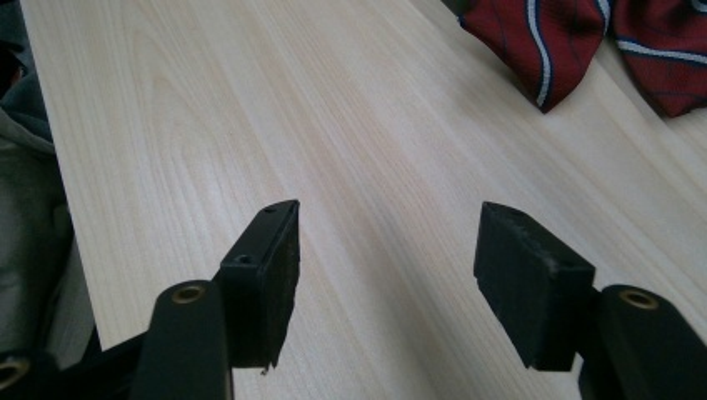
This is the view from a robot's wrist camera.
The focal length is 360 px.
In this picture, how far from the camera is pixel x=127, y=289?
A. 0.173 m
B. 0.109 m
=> A
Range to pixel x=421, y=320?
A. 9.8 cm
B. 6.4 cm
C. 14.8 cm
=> C
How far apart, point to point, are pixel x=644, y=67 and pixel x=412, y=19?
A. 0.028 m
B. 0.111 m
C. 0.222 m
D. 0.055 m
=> B
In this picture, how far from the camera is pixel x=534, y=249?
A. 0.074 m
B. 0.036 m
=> A
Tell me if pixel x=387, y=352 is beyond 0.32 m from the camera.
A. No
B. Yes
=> A
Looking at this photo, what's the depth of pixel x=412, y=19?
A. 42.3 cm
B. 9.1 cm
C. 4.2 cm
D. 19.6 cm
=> D
